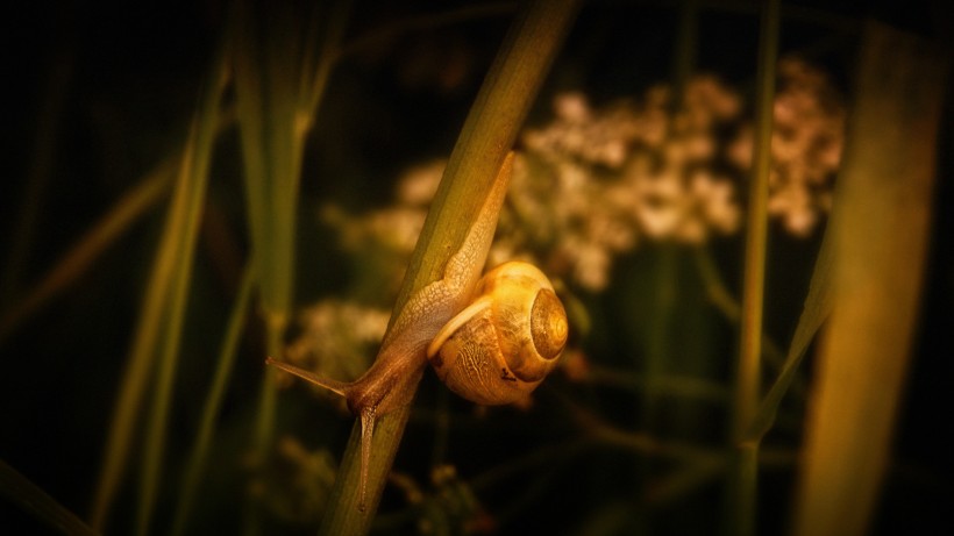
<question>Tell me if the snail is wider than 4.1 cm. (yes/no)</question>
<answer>no</answer>
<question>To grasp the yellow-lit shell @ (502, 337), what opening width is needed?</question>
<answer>1.9 cm</answer>
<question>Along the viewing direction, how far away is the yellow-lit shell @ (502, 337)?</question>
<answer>9.3 cm</answer>
